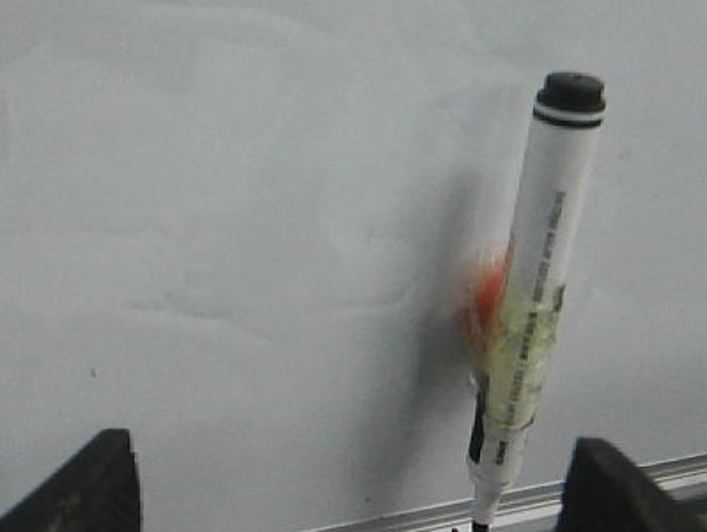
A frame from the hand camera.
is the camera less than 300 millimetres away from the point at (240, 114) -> yes
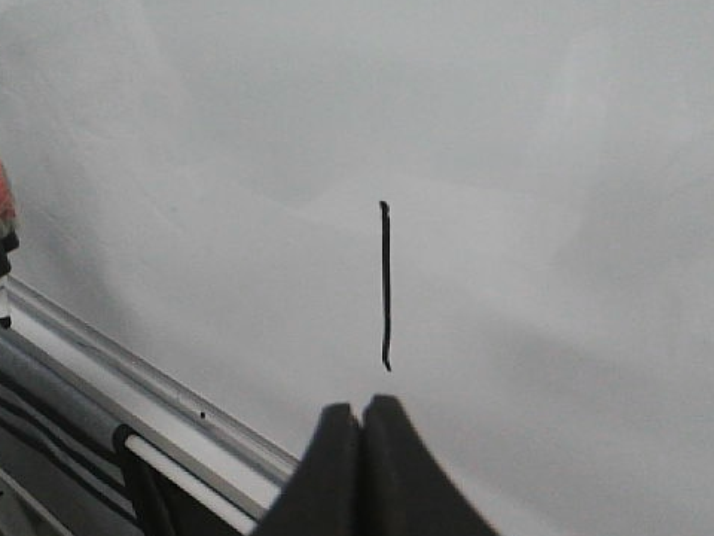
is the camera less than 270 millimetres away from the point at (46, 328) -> no
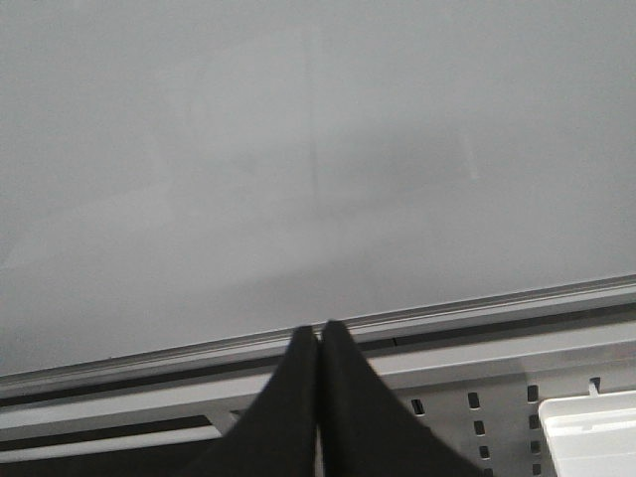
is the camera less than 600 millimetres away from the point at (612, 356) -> yes
